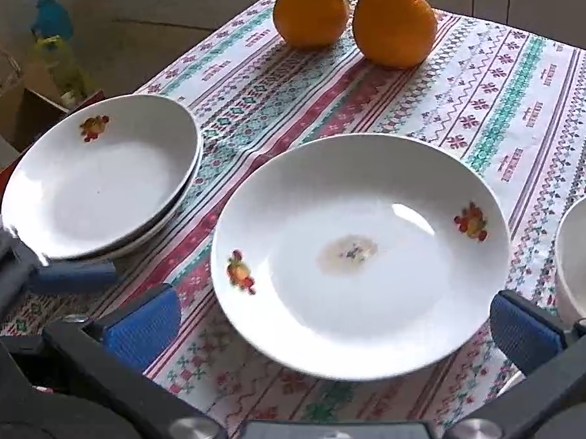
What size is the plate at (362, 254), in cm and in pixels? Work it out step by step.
Physical size ~ 17.9 cm
Edge pixels: (211, 257), (509, 257)
Apparent size = 509 - 211 = 298 px
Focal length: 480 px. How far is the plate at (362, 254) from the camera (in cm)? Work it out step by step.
Distance = focal length * physical size / apparent size = 480 * 17.9 / 298 = 28.8 cm
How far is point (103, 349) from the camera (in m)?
0.080
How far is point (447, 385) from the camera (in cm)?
24.9
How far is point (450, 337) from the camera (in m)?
0.248
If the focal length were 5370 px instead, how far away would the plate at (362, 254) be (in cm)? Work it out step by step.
Distance = focal length * physical size / apparent size = 5370 * 17.9 / 298 = 322.6 cm
